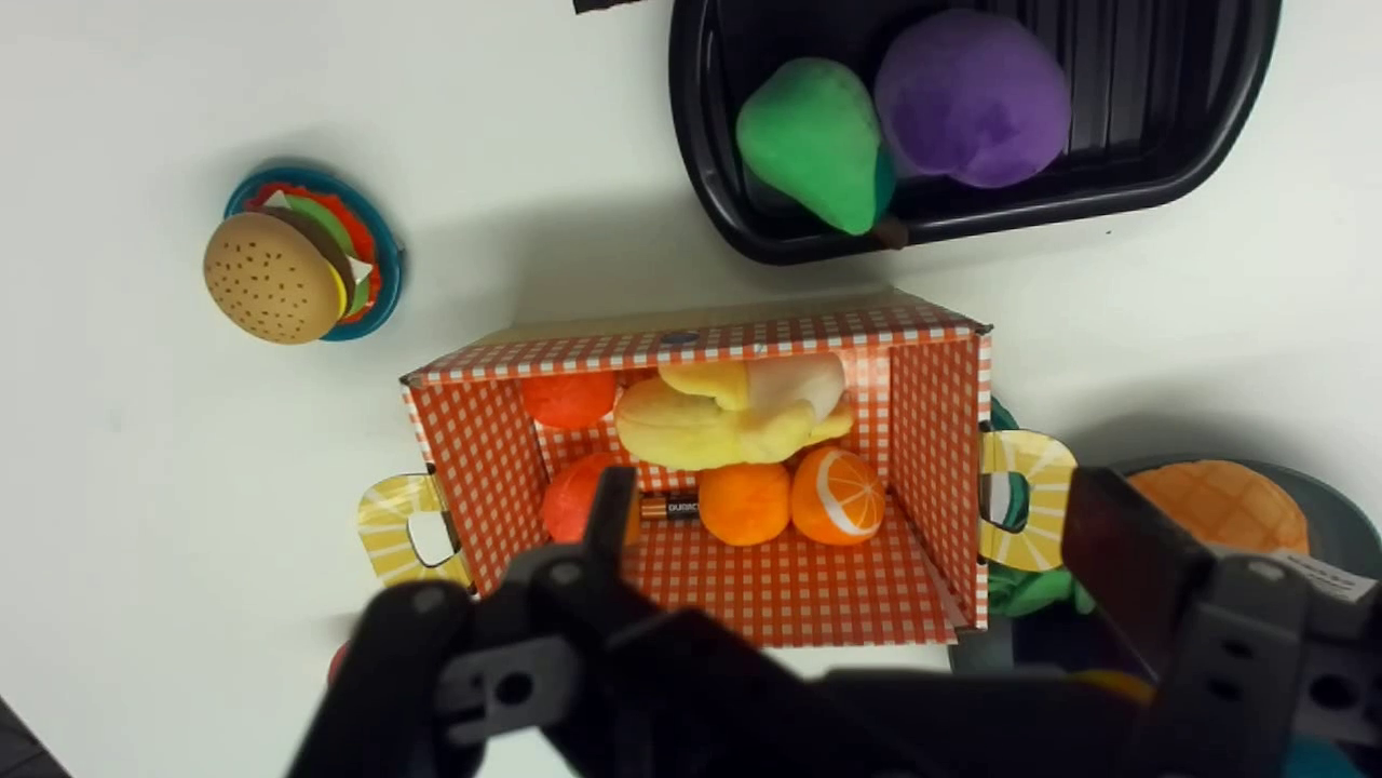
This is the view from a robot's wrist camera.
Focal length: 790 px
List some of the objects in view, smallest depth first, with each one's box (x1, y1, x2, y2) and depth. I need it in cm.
1. purple plush fruit: [875, 10, 1071, 188], 32.0 cm
2. green plush pear: [736, 57, 896, 236], 33.9 cm
3. black tray: [669, 0, 1281, 265], 37.4 cm
4. toy hamburger: [203, 167, 402, 344], 38.3 cm
5. yellow plush banana: [614, 354, 853, 470], 41.3 cm
6. red checkered box: [403, 291, 990, 646], 41.3 cm
7. red toy fruit: [520, 372, 617, 429], 41.4 cm
8. blue round bowl: [225, 166, 403, 341], 43.2 cm
9. orange fruit toy: [790, 446, 885, 546], 43.7 cm
10. orange fruit toy: [697, 464, 790, 546], 44.8 cm

